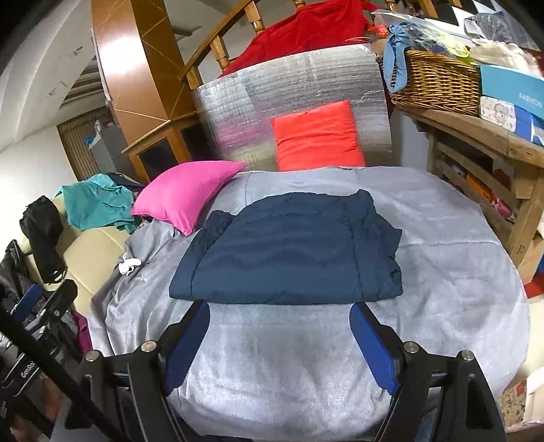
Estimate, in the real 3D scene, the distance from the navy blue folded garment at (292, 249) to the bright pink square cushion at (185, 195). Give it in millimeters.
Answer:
About 501 millimetres apart.
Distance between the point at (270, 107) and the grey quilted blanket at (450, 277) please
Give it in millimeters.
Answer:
About 1097 millimetres.
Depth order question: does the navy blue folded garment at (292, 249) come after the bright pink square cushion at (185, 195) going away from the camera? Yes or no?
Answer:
No.
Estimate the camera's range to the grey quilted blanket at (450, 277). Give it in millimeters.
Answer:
I'd say 302 millimetres.
